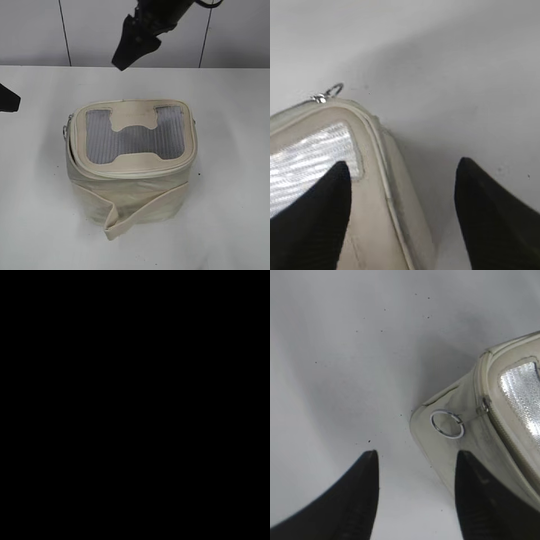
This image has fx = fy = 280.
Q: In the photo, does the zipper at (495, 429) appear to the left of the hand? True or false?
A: False.
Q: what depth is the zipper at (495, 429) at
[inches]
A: 7.3
